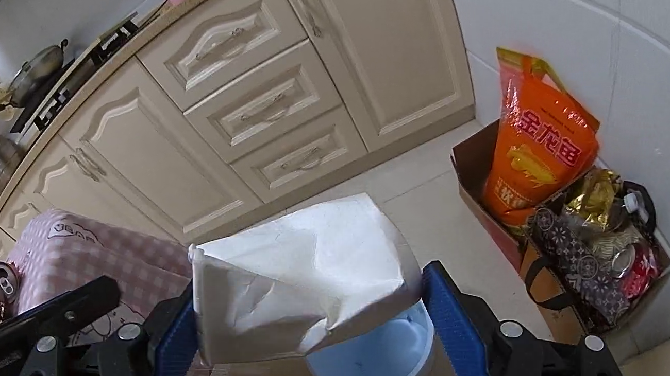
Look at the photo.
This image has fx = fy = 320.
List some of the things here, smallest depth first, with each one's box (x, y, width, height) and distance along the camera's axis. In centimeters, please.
1. orange rice bag: [482, 48, 117, 185], 52.7 cm
2. cardboard box: [451, 120, 71, 153], 78.8 cm

